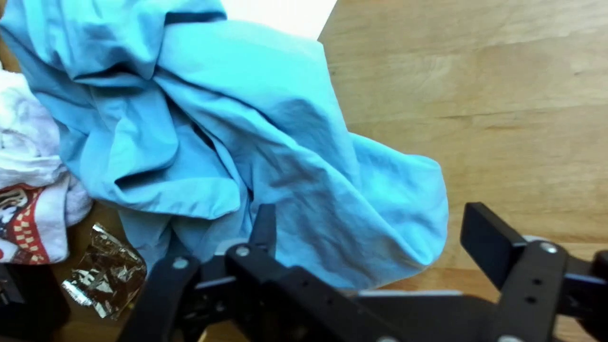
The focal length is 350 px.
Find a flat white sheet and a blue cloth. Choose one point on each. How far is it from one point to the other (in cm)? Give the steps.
Flat white sheet: pixel (289, 14), depth: about 27.0 cm
Blue cloth: pixel (294, 171), depth: about 26.1 cm
Difference in the image plane: about 12.2 cm
Depth difference = 27.0 - 26.1 = 0.9 cm
Straight-line distance = sqrt(difference in the image plane^2 + depth difference^2) = sqrt(12.2^2 + 0.9^2) = 12.2 cm
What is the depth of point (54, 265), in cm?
49.6
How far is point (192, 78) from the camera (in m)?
0.234
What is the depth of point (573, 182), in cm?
26.3
